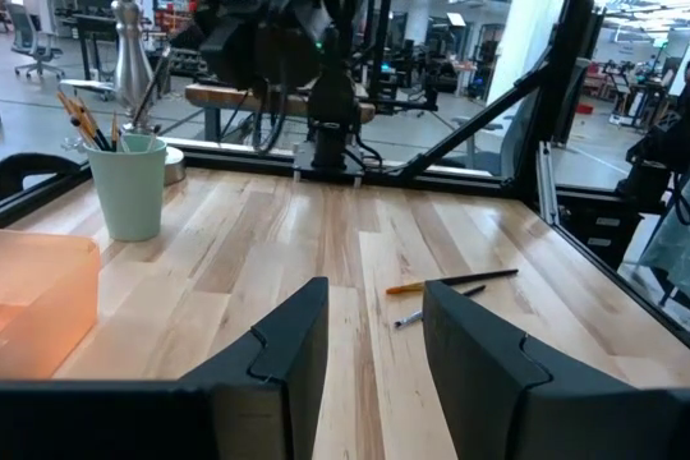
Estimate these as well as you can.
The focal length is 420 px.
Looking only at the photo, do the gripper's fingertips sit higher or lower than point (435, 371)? higher
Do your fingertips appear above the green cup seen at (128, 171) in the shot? no
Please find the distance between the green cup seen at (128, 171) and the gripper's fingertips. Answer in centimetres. 41 cm
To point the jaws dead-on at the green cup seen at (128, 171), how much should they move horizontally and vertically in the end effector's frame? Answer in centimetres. left 24 cm and down 3 cm
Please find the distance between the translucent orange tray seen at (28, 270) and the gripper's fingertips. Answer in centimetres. 36 cm
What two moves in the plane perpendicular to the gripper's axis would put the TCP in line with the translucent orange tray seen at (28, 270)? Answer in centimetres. left 27 cm and down 9 cm
